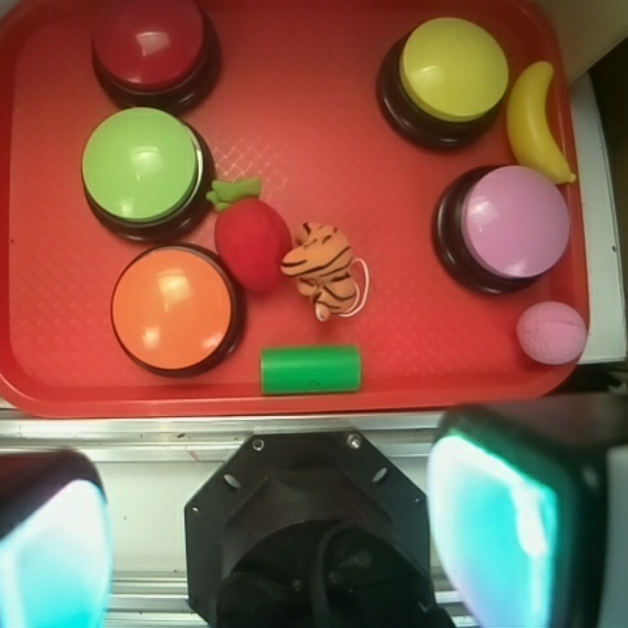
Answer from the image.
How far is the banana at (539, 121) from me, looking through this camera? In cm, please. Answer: 28.0 centimetres
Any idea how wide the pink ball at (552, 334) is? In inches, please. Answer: 1.7 inches
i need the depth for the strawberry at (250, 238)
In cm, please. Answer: 26.4 centimetres
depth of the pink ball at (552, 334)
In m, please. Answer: 0.272 metres
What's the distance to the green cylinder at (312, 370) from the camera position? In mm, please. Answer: 278 millimetres
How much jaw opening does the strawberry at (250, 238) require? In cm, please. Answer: 4.6 centimetres
